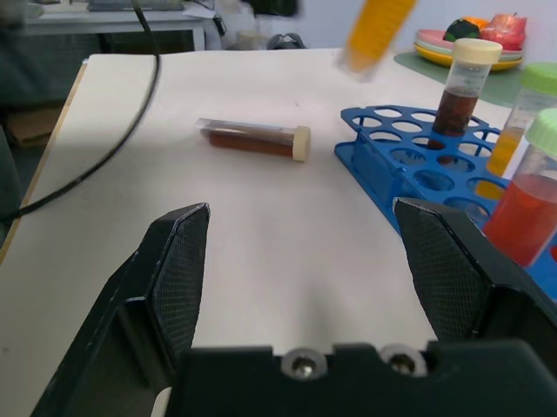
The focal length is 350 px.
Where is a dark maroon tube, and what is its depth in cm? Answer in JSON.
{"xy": [254, 139], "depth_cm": 33.2}
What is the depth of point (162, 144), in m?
0.355
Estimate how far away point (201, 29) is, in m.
1.119
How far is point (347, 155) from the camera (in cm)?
34.0
